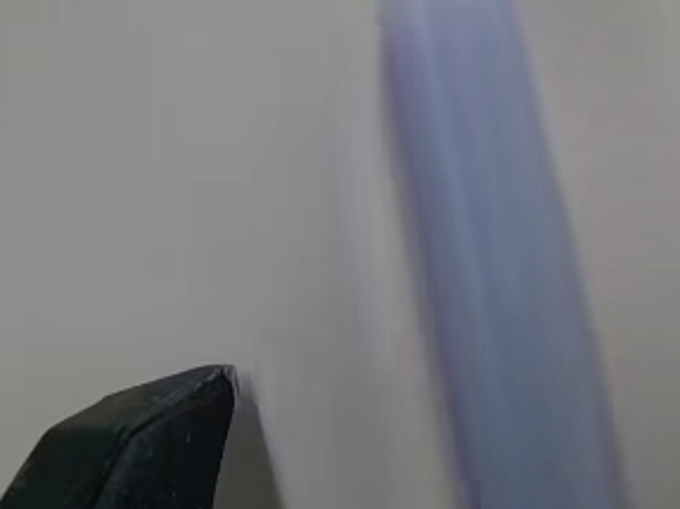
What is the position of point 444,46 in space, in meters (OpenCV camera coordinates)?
(0.012, -0.023, 0.104)

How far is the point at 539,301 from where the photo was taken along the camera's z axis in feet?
0.32

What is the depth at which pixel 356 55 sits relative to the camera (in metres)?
0.11

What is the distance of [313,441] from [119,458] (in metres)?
0.03

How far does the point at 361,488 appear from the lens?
98 mm

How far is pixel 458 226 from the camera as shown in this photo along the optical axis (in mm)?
99

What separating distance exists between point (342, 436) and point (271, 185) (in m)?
0.03

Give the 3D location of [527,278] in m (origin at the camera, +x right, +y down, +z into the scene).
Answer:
(0.020, 0.002, 0.097)

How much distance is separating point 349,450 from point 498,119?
3.9 cm

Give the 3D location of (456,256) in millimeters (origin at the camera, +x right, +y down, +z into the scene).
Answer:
(12, 0, 98)

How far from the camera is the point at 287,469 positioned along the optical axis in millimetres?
99

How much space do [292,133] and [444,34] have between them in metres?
0.02

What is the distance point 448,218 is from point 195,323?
30mm

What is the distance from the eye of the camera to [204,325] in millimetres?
104

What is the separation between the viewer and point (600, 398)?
3.74 inches

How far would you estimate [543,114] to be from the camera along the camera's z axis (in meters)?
0.10

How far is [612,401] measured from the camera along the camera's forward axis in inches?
3.76
